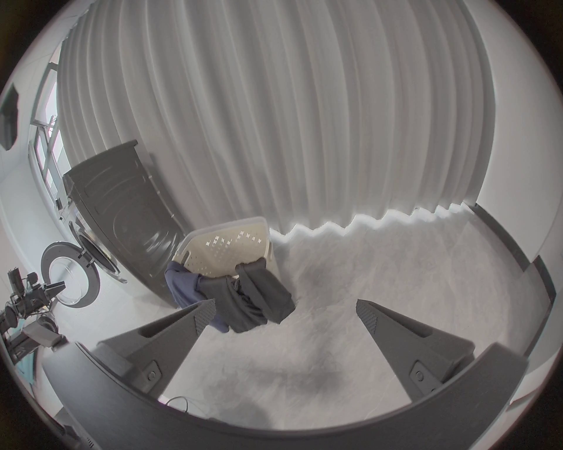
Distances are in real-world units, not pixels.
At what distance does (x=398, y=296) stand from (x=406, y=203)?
0.63 m

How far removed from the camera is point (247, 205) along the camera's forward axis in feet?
2.86

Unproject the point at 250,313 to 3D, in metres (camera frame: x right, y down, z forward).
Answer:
(-0.108, 0.308, 0.480)

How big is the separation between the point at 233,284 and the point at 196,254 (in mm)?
329

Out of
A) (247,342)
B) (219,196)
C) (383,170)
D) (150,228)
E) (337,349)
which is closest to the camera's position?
(337,349)

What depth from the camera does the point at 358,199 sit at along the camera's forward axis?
2.816ft

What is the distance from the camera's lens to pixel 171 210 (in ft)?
2.58

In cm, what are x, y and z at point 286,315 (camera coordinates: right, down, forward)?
(1.5, 34.0, 51.9)

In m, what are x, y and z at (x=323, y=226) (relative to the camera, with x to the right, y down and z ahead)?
(0.284, 0.012, 1.023)

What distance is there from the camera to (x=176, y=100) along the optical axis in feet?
1.75

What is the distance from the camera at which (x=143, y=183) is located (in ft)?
1.91

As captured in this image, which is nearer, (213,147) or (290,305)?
(290,305)

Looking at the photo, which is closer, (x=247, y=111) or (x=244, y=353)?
(x=244, y=353)

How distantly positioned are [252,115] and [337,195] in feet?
1.99

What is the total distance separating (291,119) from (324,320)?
899 mm

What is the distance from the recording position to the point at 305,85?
1.664ft

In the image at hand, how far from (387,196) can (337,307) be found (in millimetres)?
696

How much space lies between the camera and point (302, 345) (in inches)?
19.36

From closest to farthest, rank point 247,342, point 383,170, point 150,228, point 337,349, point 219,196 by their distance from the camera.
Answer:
point 337,349
point 247,342
point 150,228
point 383,170
point 219,196

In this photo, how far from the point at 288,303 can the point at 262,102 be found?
32.76 inches

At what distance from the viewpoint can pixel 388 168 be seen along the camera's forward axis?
68.9cm

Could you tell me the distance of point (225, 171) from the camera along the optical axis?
80.7 cm
